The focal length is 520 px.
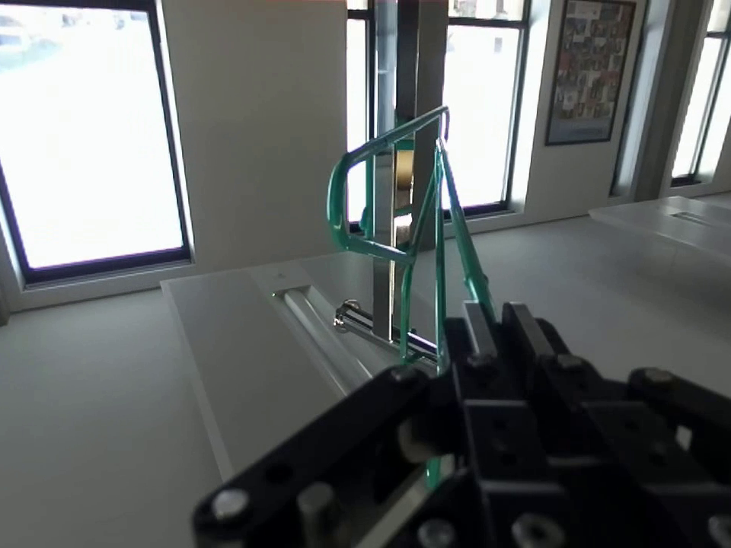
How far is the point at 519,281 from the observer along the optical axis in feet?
12.23

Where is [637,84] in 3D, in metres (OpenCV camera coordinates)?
(2.644, -1.835, 4.925)

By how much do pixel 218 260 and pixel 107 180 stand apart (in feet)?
2.83

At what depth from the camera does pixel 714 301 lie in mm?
3384

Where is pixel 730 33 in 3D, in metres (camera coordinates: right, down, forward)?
(3.905, -2.568, 5.377)

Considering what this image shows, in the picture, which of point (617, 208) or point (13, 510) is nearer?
point (13, 510)

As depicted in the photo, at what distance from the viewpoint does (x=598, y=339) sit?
2944 mm

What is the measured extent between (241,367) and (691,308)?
2.91 m

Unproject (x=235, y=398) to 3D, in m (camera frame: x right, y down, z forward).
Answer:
(-0.429, 0.415, 1.762)

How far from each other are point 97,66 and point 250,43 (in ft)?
3.02

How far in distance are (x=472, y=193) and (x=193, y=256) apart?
2510mm

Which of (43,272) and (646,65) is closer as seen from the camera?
(43,272)

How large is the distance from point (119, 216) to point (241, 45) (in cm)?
140.1

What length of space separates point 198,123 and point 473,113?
90.91 inches

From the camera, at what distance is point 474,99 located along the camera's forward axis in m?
4.40

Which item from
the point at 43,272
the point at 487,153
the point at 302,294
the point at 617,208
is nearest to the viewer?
the point at 302,294

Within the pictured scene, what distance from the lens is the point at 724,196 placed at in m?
5.94

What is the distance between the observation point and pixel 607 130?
16.295 ft

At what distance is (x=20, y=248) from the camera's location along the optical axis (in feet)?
11.12

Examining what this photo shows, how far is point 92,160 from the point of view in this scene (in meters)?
3.41

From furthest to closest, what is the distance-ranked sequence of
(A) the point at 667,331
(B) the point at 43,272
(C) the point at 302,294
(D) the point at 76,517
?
1. (B) the point at 43,272
2. (A) the point at 667,331
3. (C) the point at 302,294
4. (D) the point at 76,517

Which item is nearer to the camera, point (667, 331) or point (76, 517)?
point (76, 517)

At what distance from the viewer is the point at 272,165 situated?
3.63 metres
